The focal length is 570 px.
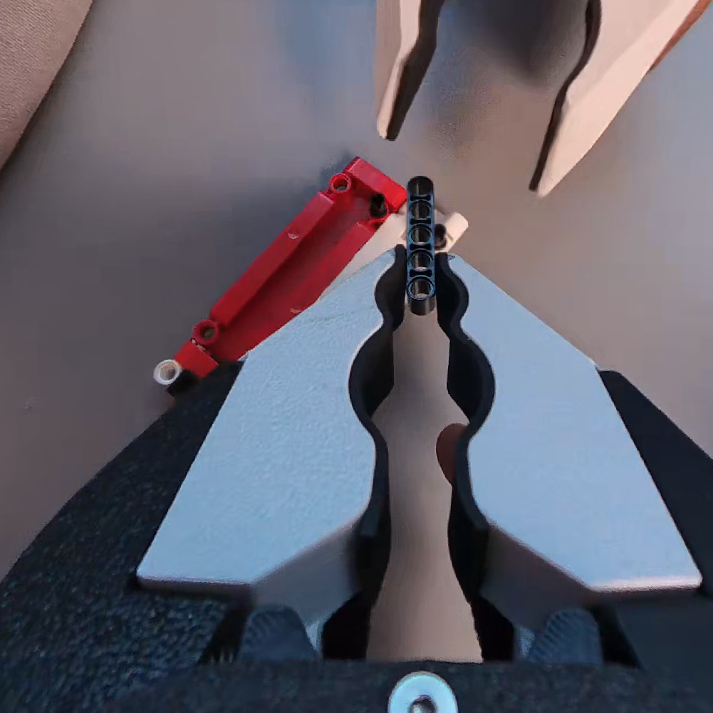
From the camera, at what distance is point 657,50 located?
122mm

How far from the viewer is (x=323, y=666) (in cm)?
5.6

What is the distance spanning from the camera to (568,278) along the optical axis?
0.18 metres

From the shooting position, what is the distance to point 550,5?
20.3cm

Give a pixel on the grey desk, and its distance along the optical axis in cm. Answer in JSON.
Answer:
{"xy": [668, 203], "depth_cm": 18.0}

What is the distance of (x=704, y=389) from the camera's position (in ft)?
0.54

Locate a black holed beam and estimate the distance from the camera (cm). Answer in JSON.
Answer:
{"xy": [420, 244], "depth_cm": 14.2}

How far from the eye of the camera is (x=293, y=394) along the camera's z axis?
92 mm

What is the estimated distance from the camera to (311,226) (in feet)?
0.61
